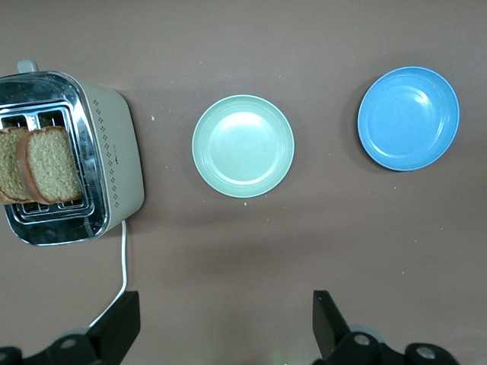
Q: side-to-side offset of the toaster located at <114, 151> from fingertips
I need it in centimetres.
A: 20.3 cm to the left.
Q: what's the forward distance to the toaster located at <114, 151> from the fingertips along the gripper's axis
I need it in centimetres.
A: Around 32.0 cm.
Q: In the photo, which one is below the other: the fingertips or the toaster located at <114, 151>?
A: The fingertips.
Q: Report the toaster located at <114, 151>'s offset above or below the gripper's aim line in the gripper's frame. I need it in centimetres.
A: 9.0 cm up.
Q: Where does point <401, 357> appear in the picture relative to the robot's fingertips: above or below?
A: Below.
